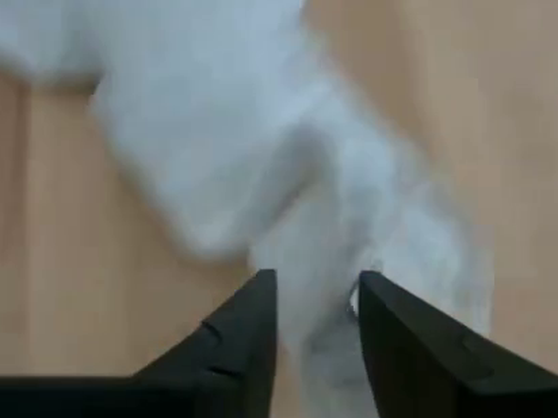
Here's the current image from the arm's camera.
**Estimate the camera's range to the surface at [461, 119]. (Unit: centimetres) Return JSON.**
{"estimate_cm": 27.7}

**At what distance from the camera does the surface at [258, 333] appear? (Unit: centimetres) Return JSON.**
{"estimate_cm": 7.1}

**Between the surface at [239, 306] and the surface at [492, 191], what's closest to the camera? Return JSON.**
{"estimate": "surface at [239, 306]"}

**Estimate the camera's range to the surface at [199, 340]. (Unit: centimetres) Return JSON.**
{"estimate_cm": 6.8}

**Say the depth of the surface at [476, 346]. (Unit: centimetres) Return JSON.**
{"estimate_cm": 6.7}

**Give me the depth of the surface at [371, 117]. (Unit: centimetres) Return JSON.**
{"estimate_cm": 26.6}

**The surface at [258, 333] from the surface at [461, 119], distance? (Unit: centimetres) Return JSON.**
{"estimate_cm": 24.9}

